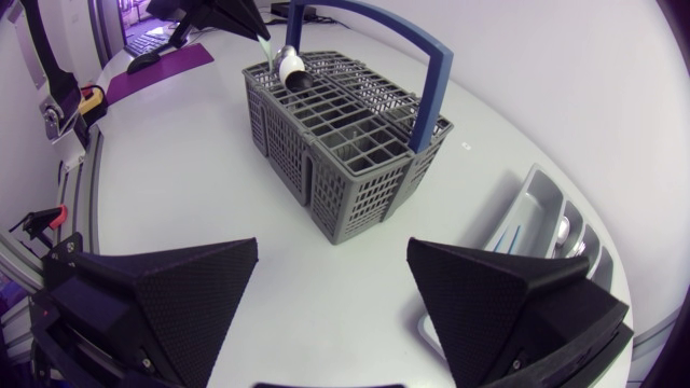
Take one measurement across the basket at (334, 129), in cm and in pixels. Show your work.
Physical size ~ 18.1 cm
Edges: (278, 174), (393, 83)
Size in pixels = sqrt((393 - 278)**2 + (174 - 83)**2) = 147 px
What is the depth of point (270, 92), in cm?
24.4
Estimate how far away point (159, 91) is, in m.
0.449
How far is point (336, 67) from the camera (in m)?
0.291
